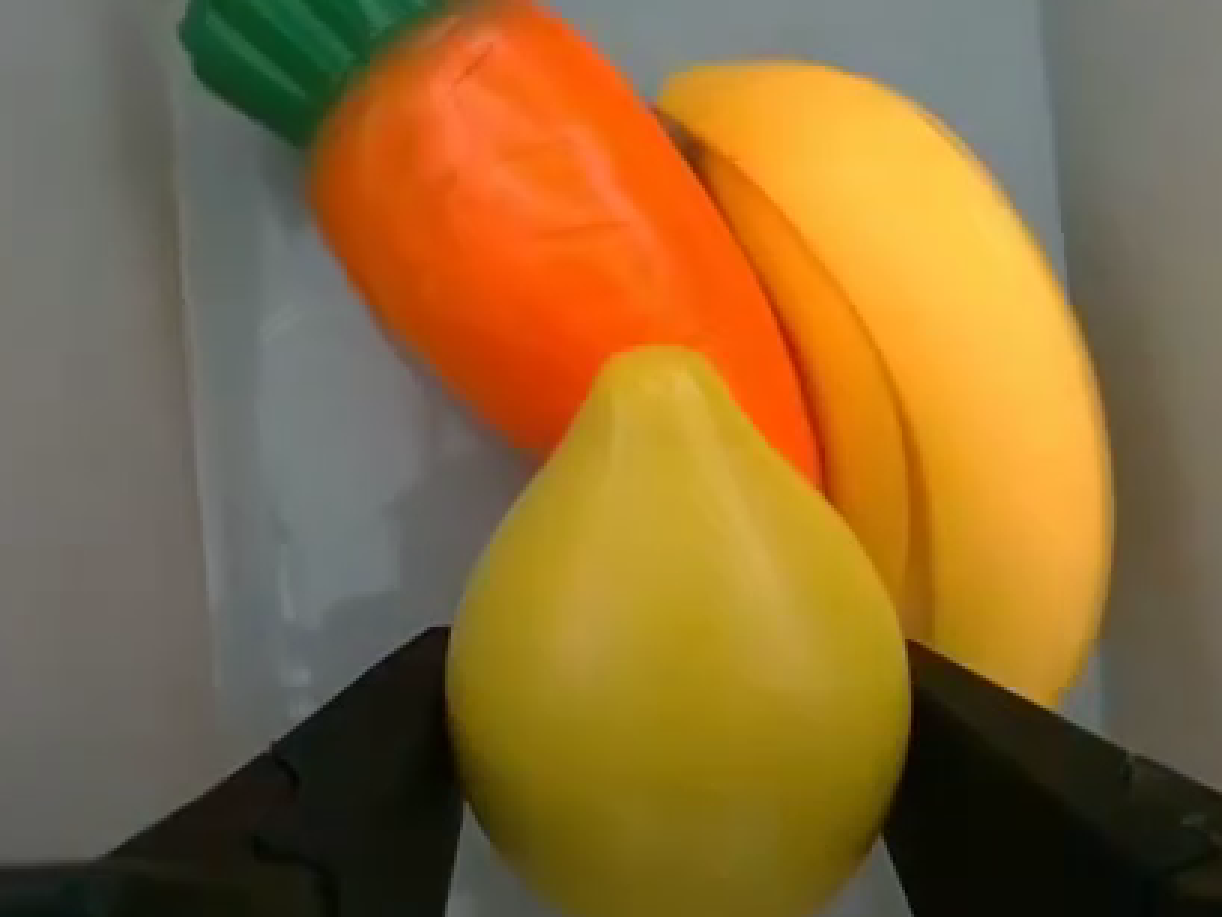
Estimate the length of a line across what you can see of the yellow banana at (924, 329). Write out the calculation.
Physical span ≈ 7.4 cm
Edges: (800, 64), (1084, 670)
Span in the image = sqrt((1084 - 800)^2 + (670 - 64)^2) = 669 px
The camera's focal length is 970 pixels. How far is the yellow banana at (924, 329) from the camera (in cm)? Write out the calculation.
Distance = focal length * physical span / span in the image = 970 * 7.4 / 669 = 10.7 cm
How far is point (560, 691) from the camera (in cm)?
7.5
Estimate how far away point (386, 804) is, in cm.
7.2
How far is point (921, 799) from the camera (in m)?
0.092
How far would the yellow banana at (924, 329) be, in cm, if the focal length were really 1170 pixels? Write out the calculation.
Distance = focal length * physical span / span in the image = 1170 * 7.4 / 669 = 12.9 cm
